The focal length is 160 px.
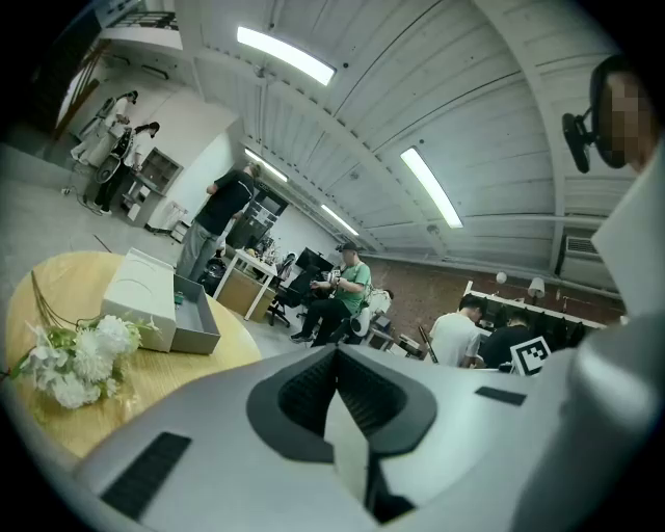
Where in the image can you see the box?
(156, 300)

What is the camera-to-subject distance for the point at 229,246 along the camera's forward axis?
14.026 feet

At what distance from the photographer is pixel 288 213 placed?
15.479 feet

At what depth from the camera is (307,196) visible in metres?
4.267

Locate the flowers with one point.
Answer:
(77, 357)

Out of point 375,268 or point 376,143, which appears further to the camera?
point 375,268

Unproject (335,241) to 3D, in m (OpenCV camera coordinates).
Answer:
(0.091, -0.896, 5.379)

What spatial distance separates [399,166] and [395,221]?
4.897 feet

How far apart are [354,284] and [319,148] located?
246.3 cm

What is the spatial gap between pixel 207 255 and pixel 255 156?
107.16 inches

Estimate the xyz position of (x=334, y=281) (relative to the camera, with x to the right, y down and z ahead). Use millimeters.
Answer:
(16, 144, 1622)

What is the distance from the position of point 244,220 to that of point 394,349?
213.90 inches

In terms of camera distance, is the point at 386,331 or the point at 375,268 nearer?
the point at 386,331

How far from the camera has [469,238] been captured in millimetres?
2201

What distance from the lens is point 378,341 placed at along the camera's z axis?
2.984 metres

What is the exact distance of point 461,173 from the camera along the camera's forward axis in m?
1.375

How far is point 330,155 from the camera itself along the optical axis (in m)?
2.425

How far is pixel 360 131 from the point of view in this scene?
168.4cm

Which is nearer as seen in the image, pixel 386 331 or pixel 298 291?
pixel 298 291
